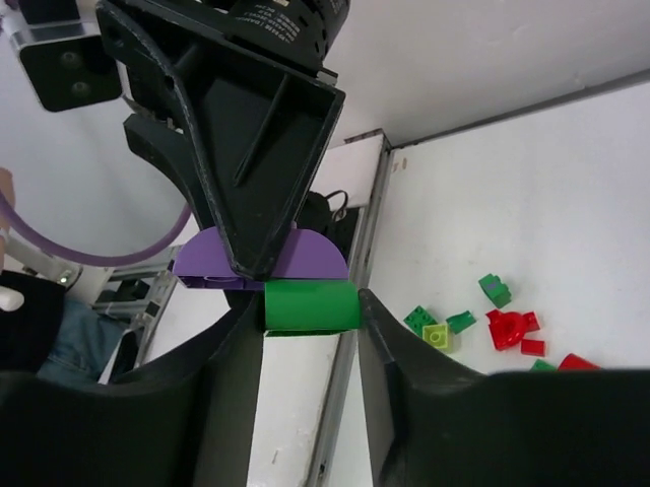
* **pixel (48,62) camera depth:** 0.190 metres.
* **closer: pixel (276,384) or pixel (421,148):** Pixel (276,384).
* **pixel (387,279) depth (from camera):** 0.623 metres.
* **sensor-to-pixel (386,400) distance:** 0.082 metres.
* **pixel (77,207) camera range:** 1.038 metres.
* **depth reading for pixel (376,240):** 0.685 metres.
* **range pixel (421,148) to pixel (77,207):** 0.880 metres.
